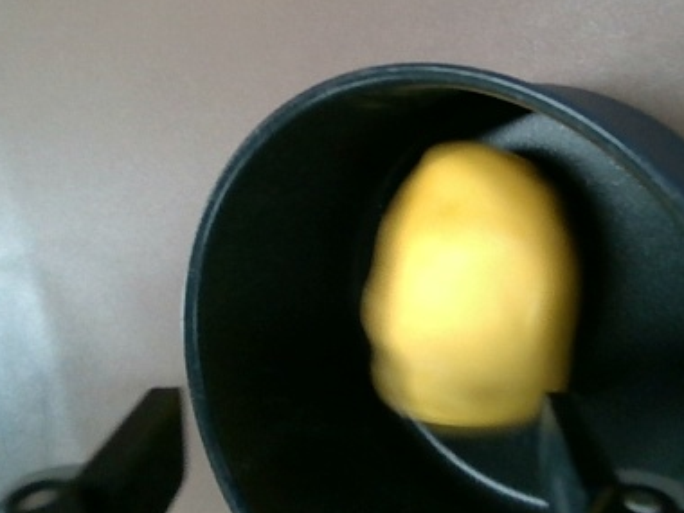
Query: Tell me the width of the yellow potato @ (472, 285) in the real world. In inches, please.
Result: 2.6
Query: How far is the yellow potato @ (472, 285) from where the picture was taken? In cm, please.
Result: 20.1
